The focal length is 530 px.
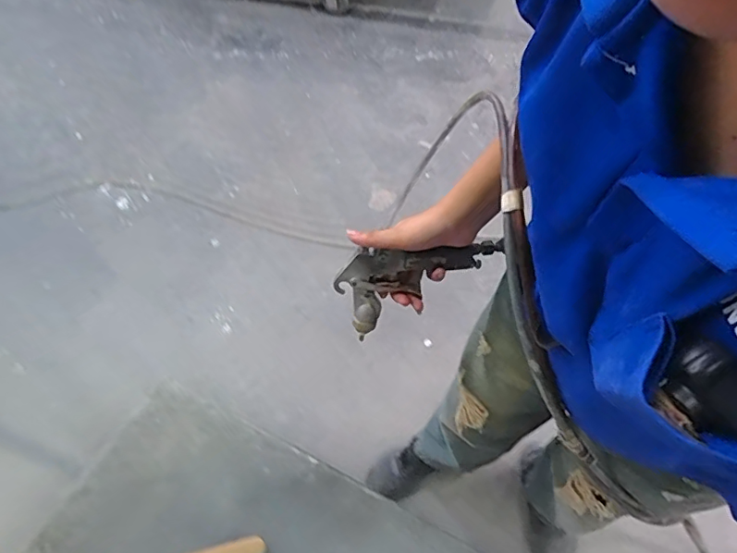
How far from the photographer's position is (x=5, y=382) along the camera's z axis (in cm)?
148.3

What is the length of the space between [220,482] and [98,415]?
705mm

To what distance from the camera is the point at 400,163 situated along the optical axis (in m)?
1.780

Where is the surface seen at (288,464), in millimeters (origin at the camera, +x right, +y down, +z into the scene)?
(-139, 333, 947)

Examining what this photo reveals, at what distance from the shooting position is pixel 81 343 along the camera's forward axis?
59.95 inches

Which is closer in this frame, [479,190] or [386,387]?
[479,190]

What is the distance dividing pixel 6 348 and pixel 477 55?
1843mm

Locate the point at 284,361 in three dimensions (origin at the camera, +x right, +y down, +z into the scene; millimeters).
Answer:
(-227, 232, 1465)

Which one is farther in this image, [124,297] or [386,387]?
[124,297]

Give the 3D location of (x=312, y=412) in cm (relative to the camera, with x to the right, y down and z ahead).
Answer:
(-14.5, 35.6, 139.2)

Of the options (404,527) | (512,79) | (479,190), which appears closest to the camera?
(479,190)

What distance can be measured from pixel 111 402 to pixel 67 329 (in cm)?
25.1

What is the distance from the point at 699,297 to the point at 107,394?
154.1 centimetres

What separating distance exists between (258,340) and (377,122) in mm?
915

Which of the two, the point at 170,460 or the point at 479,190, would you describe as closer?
the point at 479,190

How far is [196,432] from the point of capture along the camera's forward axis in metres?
0.984

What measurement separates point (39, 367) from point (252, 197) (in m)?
0.783

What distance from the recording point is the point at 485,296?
142.7cm

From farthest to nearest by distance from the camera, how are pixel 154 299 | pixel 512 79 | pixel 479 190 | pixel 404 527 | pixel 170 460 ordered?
pixel 512 79 > pixel 154 299 > pixel 170 460 > pixel 404 527 > pixel 479 190

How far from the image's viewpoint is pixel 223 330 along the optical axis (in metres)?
1.522

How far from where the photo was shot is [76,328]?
1.534 m

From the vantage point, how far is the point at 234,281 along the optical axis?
1612 millimetres

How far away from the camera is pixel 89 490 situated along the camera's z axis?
98.8cm
